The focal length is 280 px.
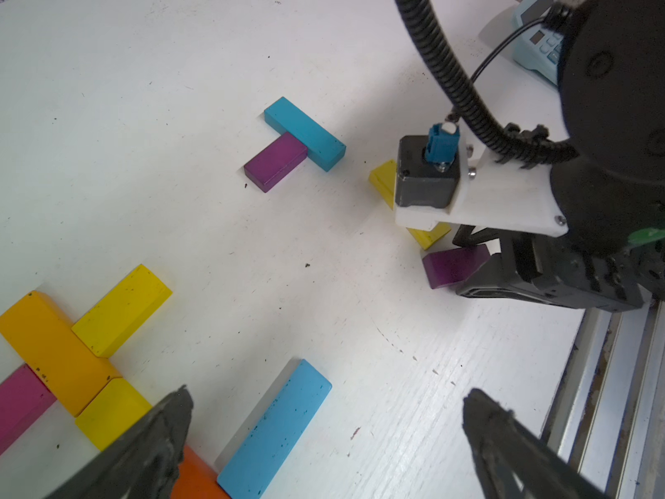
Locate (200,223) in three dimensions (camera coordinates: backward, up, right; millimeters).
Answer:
(-251, 23, -120)

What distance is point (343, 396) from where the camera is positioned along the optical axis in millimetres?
216

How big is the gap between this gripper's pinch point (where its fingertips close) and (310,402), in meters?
0.116

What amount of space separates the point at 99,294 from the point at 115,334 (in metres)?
0.044

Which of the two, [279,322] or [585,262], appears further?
[279,322]

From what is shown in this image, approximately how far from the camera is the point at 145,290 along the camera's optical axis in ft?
0.692

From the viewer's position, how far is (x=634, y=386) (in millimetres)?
248

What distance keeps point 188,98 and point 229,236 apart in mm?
167

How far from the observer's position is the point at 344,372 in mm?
222

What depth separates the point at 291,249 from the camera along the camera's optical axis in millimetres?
253

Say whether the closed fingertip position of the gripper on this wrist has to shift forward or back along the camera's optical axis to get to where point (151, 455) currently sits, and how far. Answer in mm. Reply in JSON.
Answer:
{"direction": "back", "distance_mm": 19}

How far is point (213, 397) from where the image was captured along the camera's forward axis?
0.204 m

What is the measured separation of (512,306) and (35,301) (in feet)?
1.268

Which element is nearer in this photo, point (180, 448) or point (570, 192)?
point (180, 448)

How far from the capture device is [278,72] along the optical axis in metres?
0.331

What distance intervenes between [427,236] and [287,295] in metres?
0.137

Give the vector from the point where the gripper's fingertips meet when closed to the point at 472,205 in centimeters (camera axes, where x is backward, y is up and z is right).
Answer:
(-6.3, 7.2, 8.1)

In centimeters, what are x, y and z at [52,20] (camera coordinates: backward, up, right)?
(-32.0, 25.4, -33.2)

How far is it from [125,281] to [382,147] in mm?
268

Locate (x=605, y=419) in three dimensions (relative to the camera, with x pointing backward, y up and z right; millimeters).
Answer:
(-234, -130, 223)

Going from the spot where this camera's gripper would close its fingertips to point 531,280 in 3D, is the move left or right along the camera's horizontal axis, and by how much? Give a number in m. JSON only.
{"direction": "right", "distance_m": 0.122}

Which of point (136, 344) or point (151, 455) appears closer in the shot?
point (151, 455)

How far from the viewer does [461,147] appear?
16.2cm

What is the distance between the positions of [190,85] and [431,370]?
0.366 m

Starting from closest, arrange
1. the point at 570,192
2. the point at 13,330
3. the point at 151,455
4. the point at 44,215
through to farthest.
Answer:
the point at 151,455
the point at 570,192
the point at 13,330
the point at 44,215

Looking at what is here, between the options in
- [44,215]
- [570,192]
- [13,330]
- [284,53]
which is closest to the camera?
[570,192]

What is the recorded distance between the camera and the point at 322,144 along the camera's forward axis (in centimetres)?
28.1
